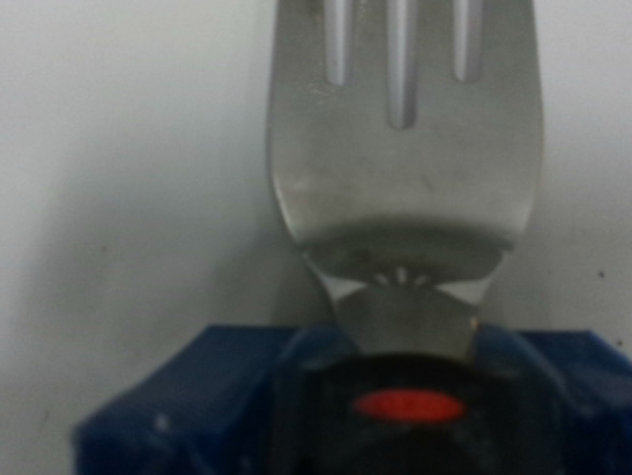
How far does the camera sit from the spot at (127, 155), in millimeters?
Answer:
109 millimeters
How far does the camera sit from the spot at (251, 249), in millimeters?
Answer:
103 millimeters
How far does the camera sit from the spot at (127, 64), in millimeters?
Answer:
113 millimeters
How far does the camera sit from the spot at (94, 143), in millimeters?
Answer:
110 millimeters
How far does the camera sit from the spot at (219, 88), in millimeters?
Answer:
111 millimeters
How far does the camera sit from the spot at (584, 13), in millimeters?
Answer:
108 millimeters
